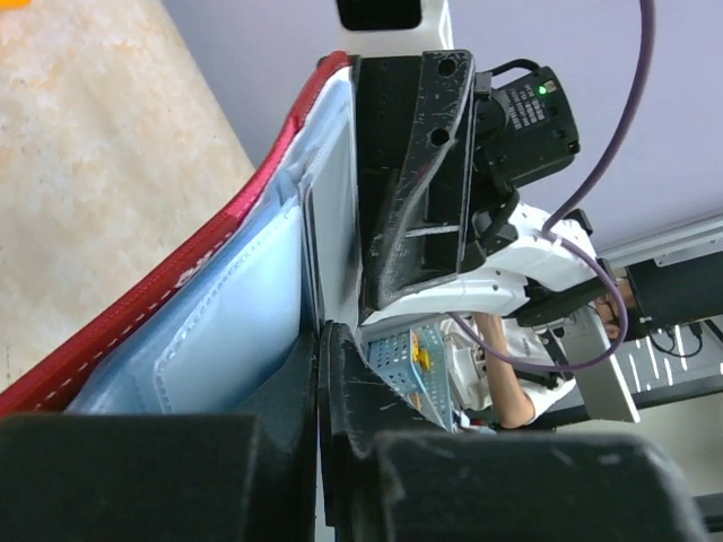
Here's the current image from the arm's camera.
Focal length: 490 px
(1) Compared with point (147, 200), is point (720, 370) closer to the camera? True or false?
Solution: False.
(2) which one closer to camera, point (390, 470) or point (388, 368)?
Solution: Point (390, 470).
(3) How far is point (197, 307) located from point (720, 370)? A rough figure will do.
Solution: ~5369 millimetres.
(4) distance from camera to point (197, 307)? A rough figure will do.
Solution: ~88 millimetres.
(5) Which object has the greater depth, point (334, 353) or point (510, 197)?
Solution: Point (510, 197).
